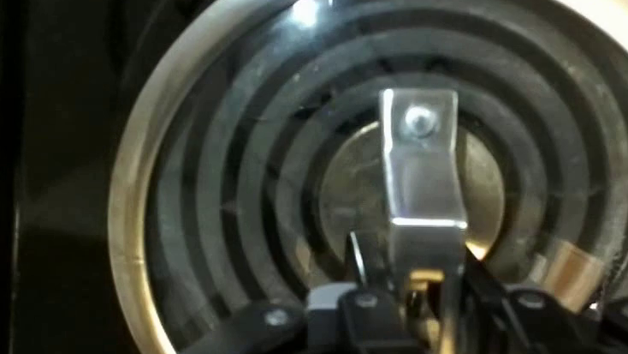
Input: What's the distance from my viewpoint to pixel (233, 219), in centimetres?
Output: 18.7
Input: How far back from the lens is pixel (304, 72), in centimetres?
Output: 17.5
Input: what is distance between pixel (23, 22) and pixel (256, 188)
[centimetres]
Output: 8.4
